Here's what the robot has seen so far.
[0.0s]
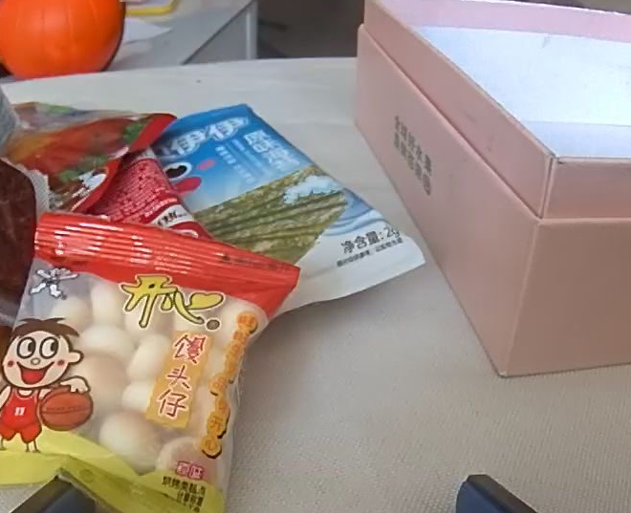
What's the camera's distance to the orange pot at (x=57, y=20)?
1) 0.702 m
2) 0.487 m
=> 1)
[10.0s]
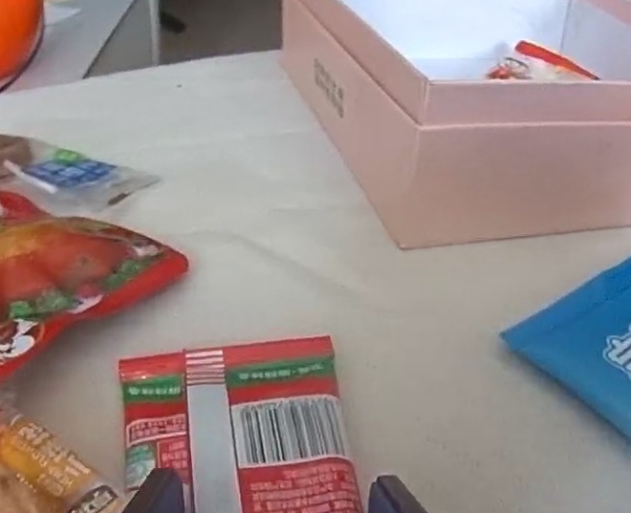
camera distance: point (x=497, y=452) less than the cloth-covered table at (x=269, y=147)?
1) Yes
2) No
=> 1)
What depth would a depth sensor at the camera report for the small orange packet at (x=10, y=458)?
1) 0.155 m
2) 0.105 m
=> 1)
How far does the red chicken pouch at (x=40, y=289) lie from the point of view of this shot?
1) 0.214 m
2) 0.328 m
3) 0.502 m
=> 1)
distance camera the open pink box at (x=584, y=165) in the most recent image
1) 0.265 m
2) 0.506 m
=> 1)
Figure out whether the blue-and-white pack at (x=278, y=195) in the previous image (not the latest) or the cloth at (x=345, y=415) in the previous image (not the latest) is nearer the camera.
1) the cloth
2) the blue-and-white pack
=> 1)
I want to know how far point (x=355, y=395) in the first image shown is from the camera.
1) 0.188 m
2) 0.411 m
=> 1)
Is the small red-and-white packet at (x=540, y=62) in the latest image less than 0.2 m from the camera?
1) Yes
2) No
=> 2)
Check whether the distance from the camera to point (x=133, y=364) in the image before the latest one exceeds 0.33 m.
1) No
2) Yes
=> 1)
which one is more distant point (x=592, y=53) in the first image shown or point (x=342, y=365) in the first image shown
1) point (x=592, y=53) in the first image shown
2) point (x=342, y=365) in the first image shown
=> 1)
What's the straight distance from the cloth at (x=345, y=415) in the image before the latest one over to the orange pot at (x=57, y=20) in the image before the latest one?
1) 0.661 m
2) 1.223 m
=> 1)
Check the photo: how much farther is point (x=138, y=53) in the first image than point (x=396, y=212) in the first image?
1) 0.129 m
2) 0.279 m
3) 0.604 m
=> 3)
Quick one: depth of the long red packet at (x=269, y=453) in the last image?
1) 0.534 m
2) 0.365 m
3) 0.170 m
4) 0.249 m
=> 3)
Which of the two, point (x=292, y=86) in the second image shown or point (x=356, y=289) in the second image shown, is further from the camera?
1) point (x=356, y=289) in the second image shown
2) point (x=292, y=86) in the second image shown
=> 2)
